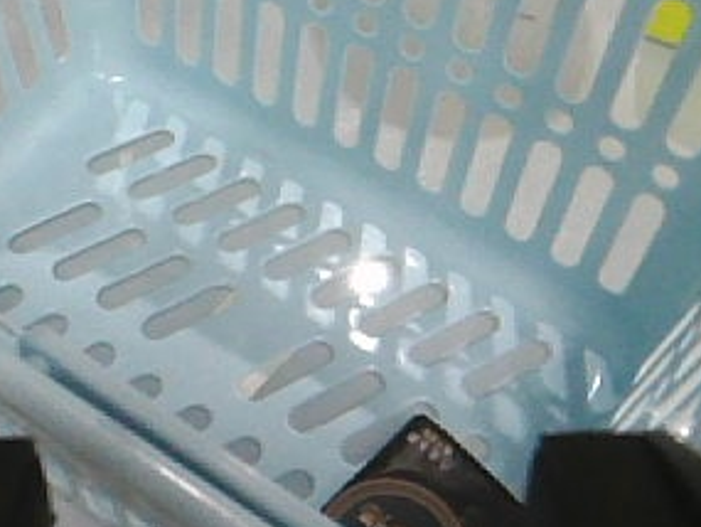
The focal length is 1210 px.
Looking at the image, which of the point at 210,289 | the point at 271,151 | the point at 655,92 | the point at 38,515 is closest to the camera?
the point at 38,515

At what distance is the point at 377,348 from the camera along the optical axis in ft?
1.48

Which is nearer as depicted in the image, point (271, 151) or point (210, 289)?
point (210, 289)

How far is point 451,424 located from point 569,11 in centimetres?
15.2

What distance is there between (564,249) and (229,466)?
9.46 inches

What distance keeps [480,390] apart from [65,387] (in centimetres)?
23.2

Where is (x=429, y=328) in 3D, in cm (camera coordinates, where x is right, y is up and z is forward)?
(2.9, -2.4, 45.7)

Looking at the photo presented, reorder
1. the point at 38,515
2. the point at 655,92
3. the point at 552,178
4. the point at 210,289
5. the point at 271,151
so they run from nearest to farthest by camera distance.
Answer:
the point at 38,515
the point at 655,92
the point at 552,178
the point at 210,289
the point at 271,151

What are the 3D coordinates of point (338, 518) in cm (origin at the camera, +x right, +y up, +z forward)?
(-0.4, -7.9, 38.5)

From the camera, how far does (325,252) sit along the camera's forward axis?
0.47 meters

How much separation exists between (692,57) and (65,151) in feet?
0.82

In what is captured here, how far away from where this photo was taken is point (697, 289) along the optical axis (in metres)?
0.39

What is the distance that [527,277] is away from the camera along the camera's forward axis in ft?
1.52

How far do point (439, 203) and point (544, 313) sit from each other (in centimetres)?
5.7

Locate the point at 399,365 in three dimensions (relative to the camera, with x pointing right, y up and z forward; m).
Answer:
(0.018, -0.037, 0.447)

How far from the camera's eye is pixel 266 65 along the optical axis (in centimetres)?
46.3

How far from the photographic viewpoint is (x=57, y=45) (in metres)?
0.47

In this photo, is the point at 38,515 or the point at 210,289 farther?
the point at 210,289

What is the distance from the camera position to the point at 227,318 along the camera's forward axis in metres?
0.45

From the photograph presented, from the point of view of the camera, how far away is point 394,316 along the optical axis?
0.46 metres

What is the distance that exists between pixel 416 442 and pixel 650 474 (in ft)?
0.97

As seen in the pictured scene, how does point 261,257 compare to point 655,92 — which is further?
point 261,257

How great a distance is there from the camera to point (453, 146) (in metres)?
0.44
